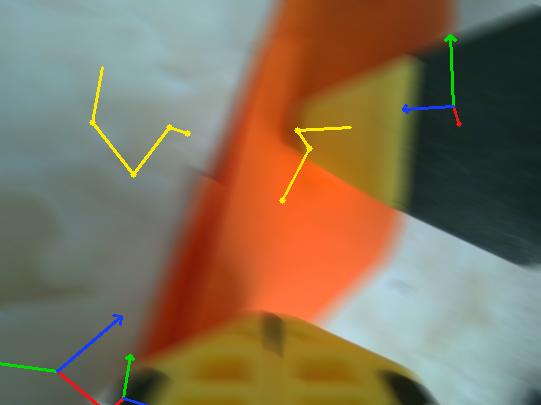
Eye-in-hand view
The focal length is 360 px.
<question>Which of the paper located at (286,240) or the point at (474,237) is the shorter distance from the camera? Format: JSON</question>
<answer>{"estimate": "point at (474,237)"}</answer>
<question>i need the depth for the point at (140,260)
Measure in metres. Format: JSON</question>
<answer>{"estimate_m": 0.087}</answer>
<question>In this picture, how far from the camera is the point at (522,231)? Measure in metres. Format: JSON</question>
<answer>{"estimate_m": 0.078}</answer>
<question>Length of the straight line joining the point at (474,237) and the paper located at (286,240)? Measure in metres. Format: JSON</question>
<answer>{"estimate_m": 0.055}</answer>
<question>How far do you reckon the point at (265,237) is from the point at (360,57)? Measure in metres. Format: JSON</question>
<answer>{"estimate_m": 0.073}</answer>
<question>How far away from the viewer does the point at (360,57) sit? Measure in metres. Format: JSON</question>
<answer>{"estimate_m": 0.126}</answer>
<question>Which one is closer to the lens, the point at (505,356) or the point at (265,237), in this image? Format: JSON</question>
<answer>{"estimate": "point at (265,237)"}</answer>
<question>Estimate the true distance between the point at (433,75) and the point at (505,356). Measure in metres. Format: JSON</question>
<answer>{"estimate_m": 0.316}</answer>
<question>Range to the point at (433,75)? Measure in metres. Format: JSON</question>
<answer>{"estimate_m": 0.078}</answer>
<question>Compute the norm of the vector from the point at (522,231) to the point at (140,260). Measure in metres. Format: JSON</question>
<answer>{"estimate_m": 0.089}</answer>
